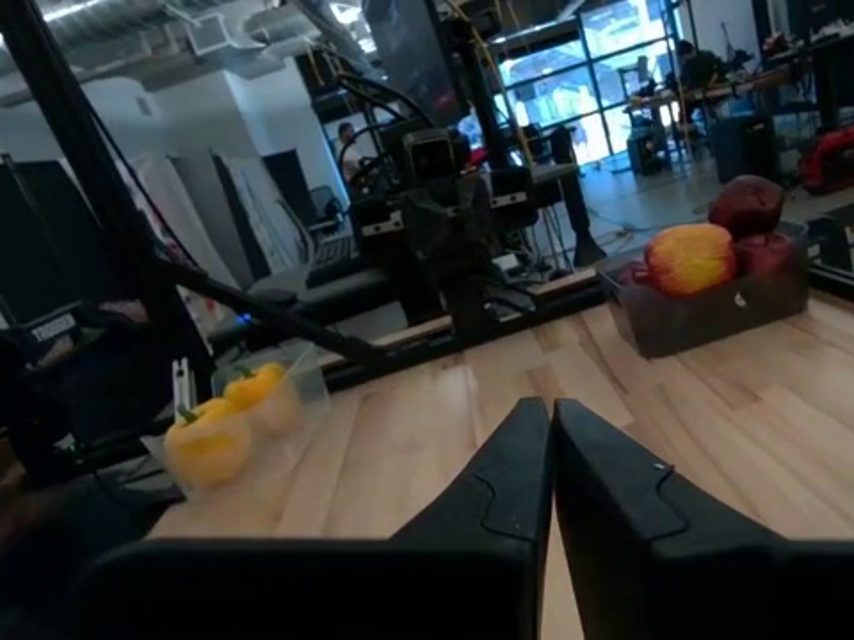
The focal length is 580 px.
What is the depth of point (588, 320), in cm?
73.6
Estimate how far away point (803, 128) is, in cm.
436.7
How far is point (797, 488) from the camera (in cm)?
35.5
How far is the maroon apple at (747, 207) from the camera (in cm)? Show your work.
Real size ≈ 6.2 cm
Edges: (723, 192), (776, 224)
Size in pixels = √((776 - 723)² + (224 - 192)²) = 62 px
Distance = focal length × real size / size in pixels = 580 × 6.2 / 62 = 58.0 cm
